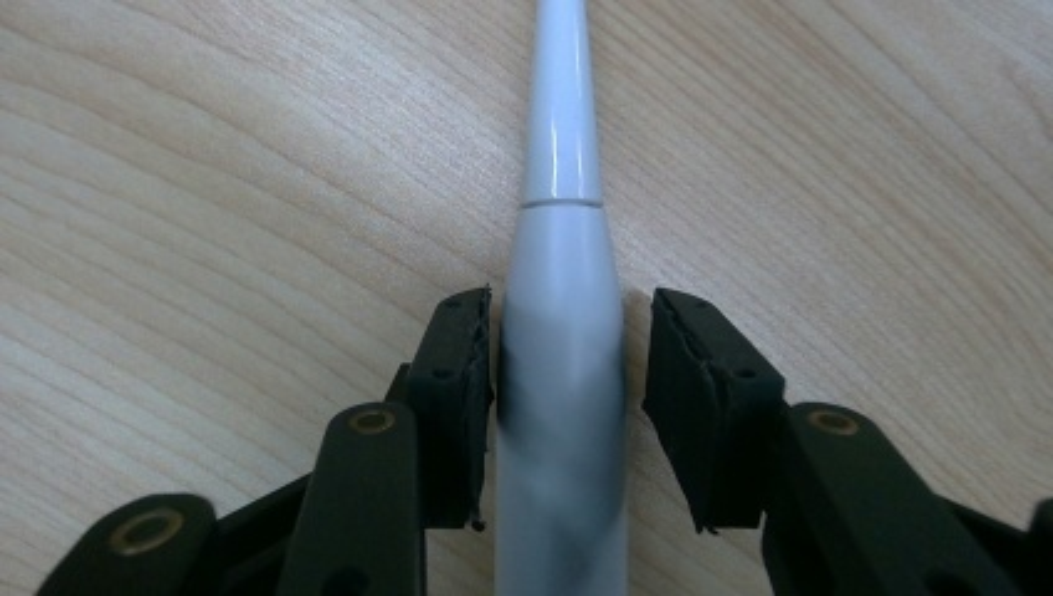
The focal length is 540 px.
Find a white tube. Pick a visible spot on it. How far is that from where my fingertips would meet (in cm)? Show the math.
Where the fingertips would meet: pixel (568, 329), depth ≈ 11.2 cm
White tube: pixel (560, 396), depth ≈ 8.2 cm
Ahead = object depth - fingertip depth = 8.2 - 11.2 = -3.0 cm
Right of the fingertips ≈ -0.4 cm
Down from the fingertips ≈ 0.8 cm
Straight-line distance = √(ahead² + right² + down²) = √((-3.0)² + (-0.4)² + 0.8²) = 3.1 cm
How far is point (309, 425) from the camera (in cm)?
11.3
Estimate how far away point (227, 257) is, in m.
0.113
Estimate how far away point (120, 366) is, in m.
0.113
